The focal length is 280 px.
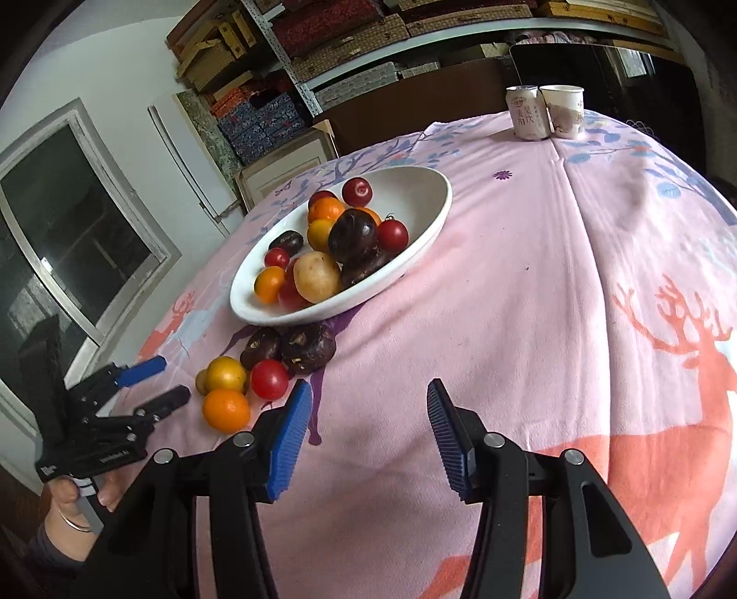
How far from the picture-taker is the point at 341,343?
0.210 meters

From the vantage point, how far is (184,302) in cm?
42.5

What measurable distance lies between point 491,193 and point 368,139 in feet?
3.527

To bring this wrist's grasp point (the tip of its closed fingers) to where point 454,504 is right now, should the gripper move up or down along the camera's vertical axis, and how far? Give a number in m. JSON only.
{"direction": "down", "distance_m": 0.048}

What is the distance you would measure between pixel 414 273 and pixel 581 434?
6.76 inches

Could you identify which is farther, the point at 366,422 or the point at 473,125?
the point at 473,125

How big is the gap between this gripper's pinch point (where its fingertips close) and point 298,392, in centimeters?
3.7

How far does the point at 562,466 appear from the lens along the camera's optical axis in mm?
60

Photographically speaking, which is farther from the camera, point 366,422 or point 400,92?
point 400,92

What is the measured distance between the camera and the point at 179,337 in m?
0.350

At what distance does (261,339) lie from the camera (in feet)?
0.738

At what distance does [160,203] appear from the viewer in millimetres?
1051

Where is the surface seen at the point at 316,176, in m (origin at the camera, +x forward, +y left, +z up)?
(0.608, 0.129, 0.326)

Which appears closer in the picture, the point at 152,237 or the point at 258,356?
the point at 258,356

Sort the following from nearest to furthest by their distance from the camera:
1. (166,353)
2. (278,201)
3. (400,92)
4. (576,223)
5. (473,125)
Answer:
(576,223) < (166,353) < (473,125) < (278,201) < (400,92)

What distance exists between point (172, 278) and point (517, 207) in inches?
56.13

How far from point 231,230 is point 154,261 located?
19.36 inches

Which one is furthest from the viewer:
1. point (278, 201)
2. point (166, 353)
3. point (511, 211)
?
point (278, 201)

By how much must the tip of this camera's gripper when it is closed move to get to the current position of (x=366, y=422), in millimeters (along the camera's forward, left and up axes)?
(28, 3, -27)

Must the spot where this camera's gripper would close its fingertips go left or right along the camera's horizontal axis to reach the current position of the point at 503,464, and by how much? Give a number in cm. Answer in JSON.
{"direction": "right", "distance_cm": 3.5}

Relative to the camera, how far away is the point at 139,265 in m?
1.054

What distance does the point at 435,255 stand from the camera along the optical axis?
9.18 inches

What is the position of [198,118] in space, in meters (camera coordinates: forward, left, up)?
(1.117, 0.997, 1.132)

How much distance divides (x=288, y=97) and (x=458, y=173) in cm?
130.8

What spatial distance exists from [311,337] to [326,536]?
0.430ft

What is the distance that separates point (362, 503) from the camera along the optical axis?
119mm

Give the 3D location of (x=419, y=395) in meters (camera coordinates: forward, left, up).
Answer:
(0.156, -0.028, -0.046)
